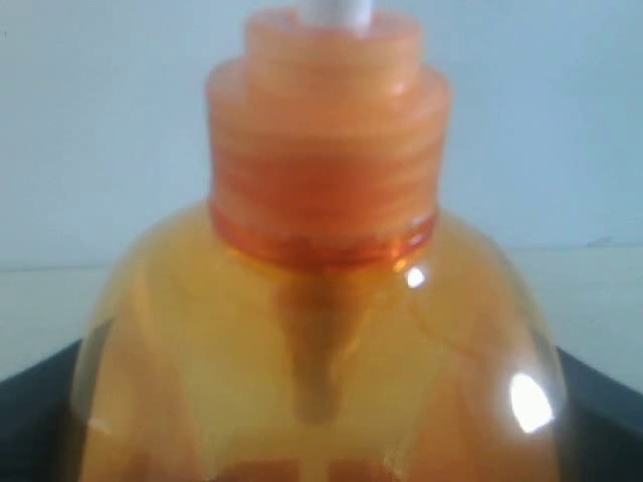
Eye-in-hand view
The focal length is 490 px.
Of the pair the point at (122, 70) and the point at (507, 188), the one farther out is the point at (507, 188).
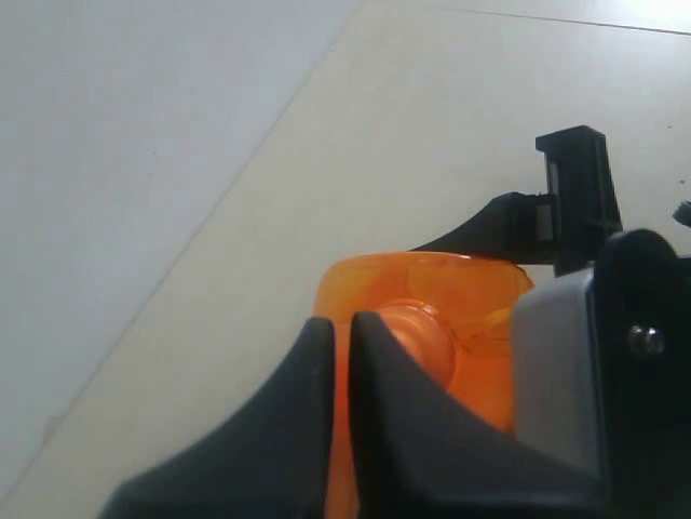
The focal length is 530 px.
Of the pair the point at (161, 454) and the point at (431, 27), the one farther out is the point at (431, 27).
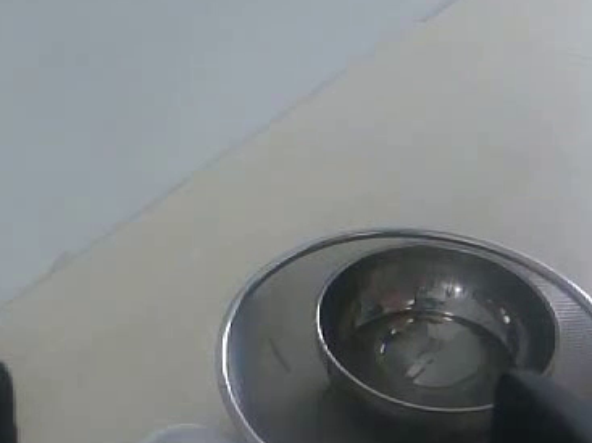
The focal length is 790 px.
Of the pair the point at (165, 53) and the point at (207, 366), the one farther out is the point at (165, 53).
